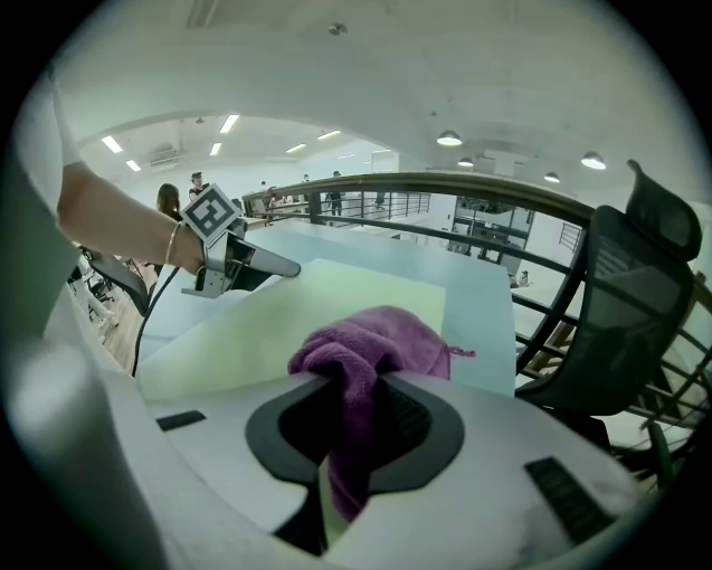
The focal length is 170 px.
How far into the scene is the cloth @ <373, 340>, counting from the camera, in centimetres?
approx. 10 centimetres
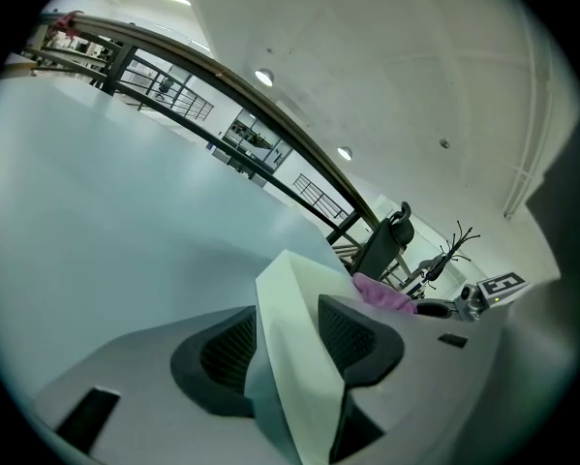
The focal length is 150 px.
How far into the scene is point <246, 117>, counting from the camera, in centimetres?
approx. 508 centimetres
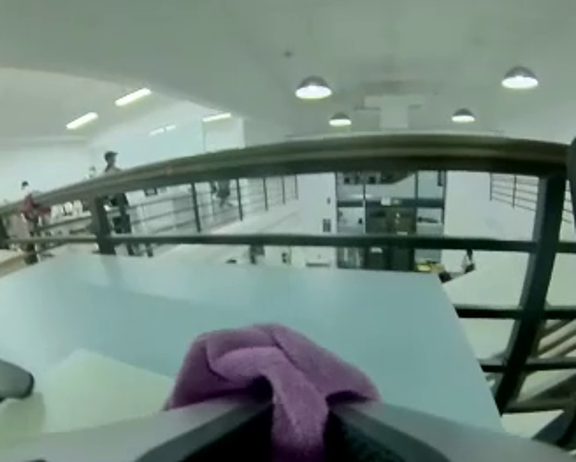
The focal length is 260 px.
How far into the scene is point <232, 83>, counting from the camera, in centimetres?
approx. 398 centimetres
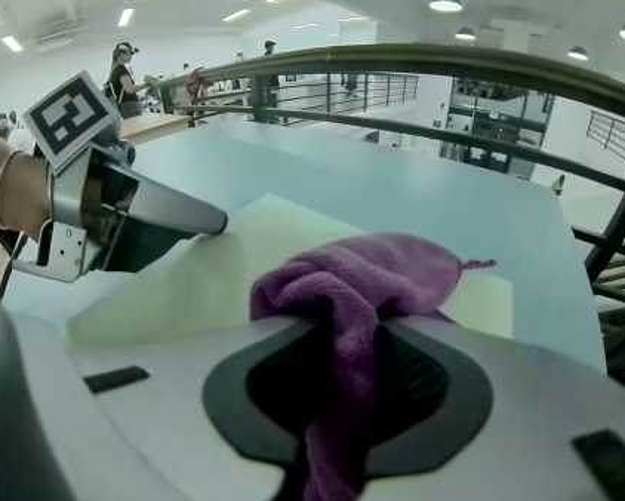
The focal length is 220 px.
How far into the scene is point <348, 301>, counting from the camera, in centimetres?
approx. 10 centimetres
